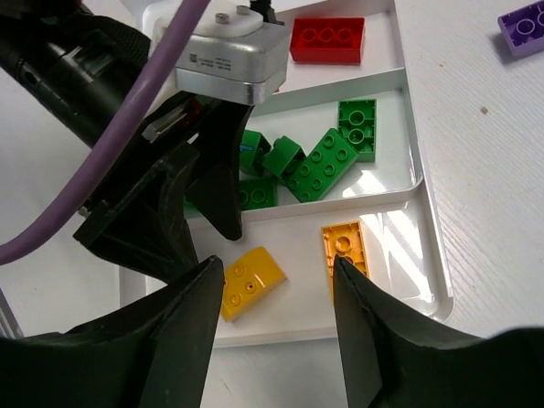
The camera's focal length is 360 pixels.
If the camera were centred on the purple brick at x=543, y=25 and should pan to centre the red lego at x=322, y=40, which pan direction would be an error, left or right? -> Right
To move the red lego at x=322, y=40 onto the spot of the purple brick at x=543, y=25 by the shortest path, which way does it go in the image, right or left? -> Right
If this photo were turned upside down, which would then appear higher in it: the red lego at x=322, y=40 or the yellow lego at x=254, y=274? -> The yellow lego
